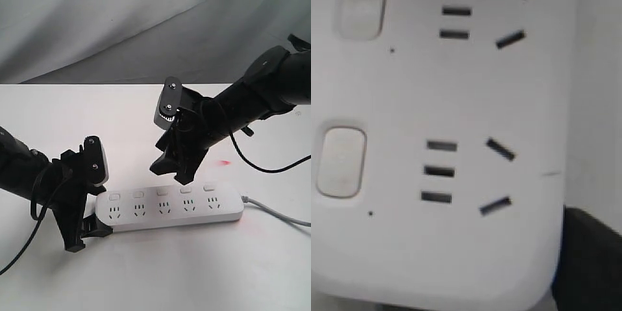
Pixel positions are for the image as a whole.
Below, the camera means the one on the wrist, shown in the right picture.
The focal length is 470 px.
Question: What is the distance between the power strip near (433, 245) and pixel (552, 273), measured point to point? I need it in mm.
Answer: 27 mm

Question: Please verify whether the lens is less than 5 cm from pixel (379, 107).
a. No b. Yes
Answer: a

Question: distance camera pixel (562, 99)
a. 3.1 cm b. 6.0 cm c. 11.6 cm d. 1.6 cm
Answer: c

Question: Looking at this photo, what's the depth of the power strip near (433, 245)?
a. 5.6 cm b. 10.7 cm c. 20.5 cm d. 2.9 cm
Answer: b

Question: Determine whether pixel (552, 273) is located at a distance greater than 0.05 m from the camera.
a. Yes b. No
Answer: a

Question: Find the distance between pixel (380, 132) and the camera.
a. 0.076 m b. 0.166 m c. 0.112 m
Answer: c

